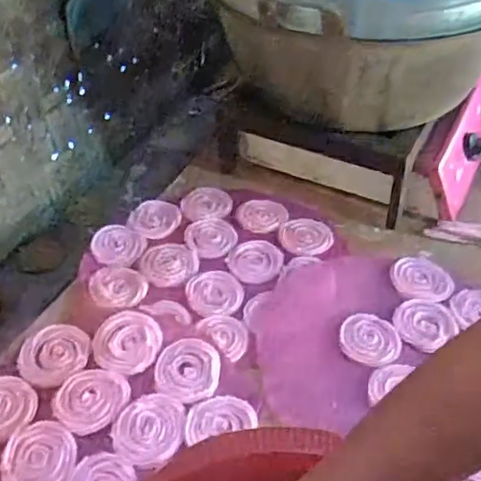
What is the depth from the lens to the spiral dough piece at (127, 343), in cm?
73.3
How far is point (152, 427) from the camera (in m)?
0.646
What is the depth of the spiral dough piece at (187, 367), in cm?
70.6
